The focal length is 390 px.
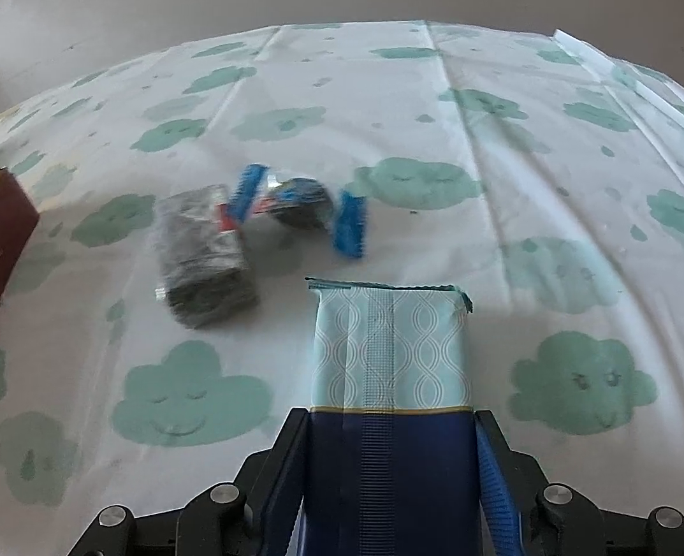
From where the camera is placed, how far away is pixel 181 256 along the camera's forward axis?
5.80 inches

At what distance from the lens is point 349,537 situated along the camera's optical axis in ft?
0.281

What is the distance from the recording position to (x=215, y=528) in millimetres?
62

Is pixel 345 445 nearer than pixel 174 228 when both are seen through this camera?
Yes

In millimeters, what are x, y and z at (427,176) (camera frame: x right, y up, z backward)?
(45, 56, -206)

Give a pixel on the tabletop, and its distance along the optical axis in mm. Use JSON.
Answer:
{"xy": [515, 216], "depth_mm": 183}

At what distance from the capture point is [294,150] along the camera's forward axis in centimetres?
23.2

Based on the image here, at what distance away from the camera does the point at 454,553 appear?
0.260 feet

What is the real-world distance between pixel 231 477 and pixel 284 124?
21.8 centimetres

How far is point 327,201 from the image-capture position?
177 millimetres

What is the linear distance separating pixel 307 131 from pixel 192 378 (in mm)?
171

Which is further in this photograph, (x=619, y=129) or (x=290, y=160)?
(x=619, y=129)

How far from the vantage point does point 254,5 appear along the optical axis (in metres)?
0.918

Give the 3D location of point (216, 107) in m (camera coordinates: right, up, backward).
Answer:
(-0.104, 0.139, -0.288)

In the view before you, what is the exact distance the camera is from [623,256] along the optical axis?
16.3 cm

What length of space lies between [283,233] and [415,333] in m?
0.090

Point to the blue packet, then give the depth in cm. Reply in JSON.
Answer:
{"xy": [387, 458], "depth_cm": 9.9}

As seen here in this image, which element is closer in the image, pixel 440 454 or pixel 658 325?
pixel 440 454

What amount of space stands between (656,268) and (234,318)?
0.687 ft
